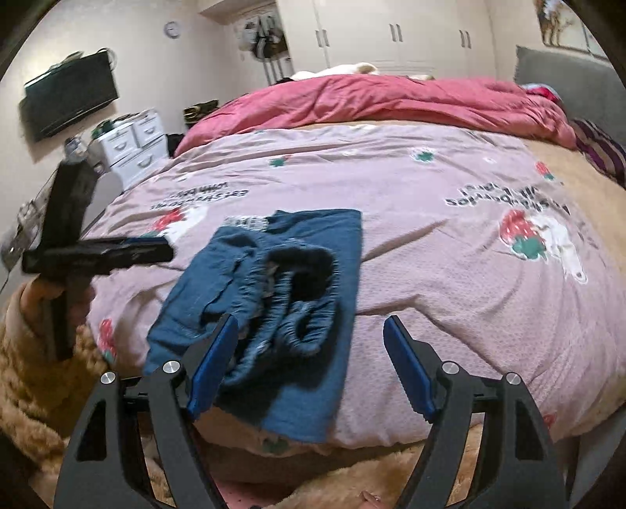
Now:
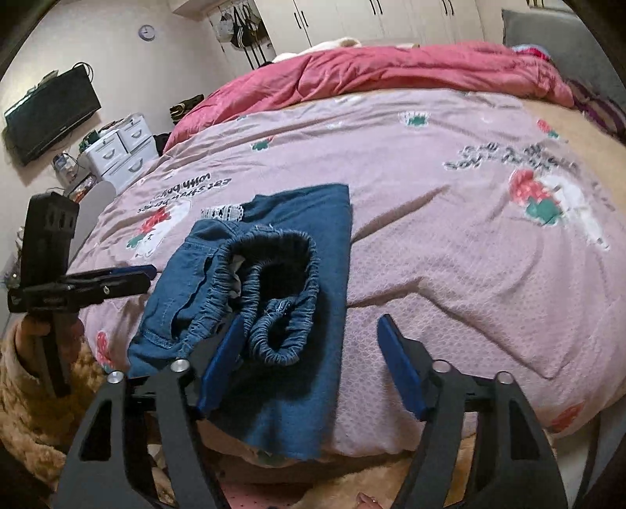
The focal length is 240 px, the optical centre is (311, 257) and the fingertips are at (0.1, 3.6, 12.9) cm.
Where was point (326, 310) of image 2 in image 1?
[339, 314]
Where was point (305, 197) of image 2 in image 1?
[323, 218]
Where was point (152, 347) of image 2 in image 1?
[175, 336]
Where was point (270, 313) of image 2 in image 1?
[296, 312]
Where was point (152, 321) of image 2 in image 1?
[178, 311]
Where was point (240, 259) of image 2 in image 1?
[274, 265]
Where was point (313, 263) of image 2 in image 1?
[335, 274]
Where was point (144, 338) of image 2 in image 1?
[167, 327]
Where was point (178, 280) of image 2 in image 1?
[204, 278]
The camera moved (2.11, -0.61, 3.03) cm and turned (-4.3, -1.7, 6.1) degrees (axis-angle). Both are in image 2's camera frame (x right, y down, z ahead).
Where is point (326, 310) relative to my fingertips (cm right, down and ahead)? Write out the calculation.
Same point in image 1: (339, 314)
Lens distortion: small
Corrected for the turn = (339, 314) rotated by (4.3, 1.7, -6.1) degrees = (351, 292)
Parallax in x = 351 - 326 = 25 px
Pixels from centre = 351 - 311 = 40 px
Depth = (focal length · move right - pixels from centre · move ahead) / parallax = (240 · 2.11 - 40 · 3.03) / 25 = (506.4 - 121.2) / 25 = 385.2 / 25 = 15.4 cm
Right of the camera = (x - centre x) · depth / focal length = (326 - 311) · 15.4 / 240 = 1.0 cm
Down from the camera = (y - centre y) · depth / focal length = (310 - 257) · 15.4 / 240 = 3.4 cm
Offset = (right, down, depth) - fingertips = (1.0, 3.4, 15.4) - (0.1, 3.6, 12.9) = (0.9, -0.2, 2.5) cm
If I closed now, would that point be between the fingertips? no
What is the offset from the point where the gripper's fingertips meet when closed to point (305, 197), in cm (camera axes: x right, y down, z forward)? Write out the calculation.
Same point in image 1: (323, 218)
Lens distortion: small
Corrected for the turn = (323, 218) rotated by (4.3, 1.7, -6.1) degrees = (325, 198)
Parallax in x = 325 - 305 = 20 px
Pixels from centre = 325 - 311 = 14 px
Depth = (focal length · move right - pixels from centre · move ahead) / parallax = (240 · 2.11 - 14 · 3.03) / 20 = (506.4 - 42.42) / 20 = 463.98 / 20 = 23.2 cm
Right of the camera = (x - centre x) · depth / focal length = (305 - 311) · 23.2 / 240 = -0.6 cm
Down from the camera = (y - centre y) · depth / focal length = (197 - 257) · 23.2 / 240 = -5.8 cm
Offset = (right, down, depth) - fingertips = (-0.6, -5.8, 23.2) - (0.1, 3.6, 12.9) = (-0.7, -9.4, 10.3) cm
If I closed now, would that point be between the fingertips? no
